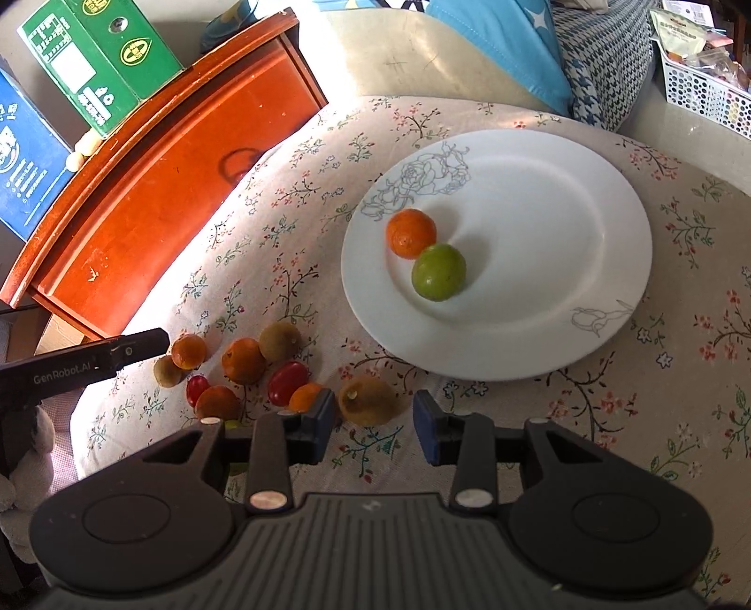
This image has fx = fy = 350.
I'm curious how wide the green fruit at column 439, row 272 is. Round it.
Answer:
3 centimeters
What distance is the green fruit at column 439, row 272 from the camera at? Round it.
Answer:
19 centimeters
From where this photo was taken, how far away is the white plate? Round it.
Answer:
20 centimeters
